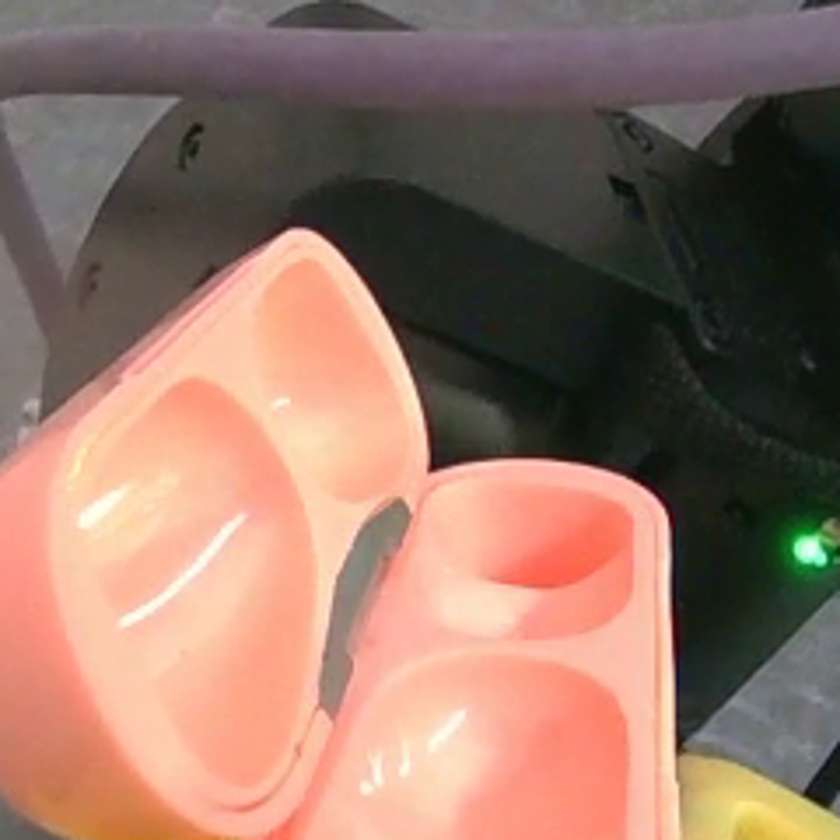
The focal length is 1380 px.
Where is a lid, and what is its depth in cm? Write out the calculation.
Pixel: (204, 463)
Edge pixels: (60, 413), (320, 673)
Size in the image = sqrt((320 - 60)^2 + (673 - 413)^2) = 368 px
Real size ≈ 2.0 cm
Distance = focal length * real size / size in the image = 1380 * 2.0 / 368 = 7.5 cm
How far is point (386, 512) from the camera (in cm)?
9.7
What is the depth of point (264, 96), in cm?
14.1
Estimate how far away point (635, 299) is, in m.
0.16
